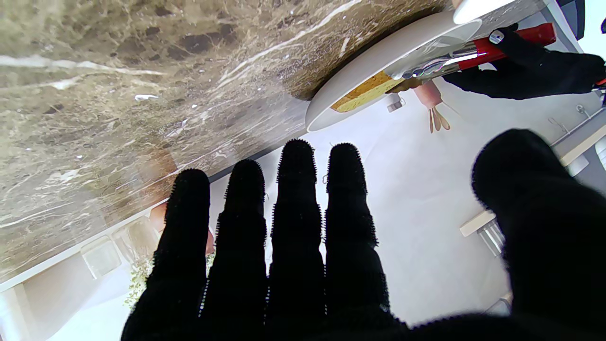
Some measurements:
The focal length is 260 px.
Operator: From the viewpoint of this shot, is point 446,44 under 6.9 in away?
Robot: no
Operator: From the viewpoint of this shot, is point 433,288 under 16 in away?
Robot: no
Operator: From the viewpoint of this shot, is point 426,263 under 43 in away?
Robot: yes
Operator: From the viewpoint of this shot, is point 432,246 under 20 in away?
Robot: no
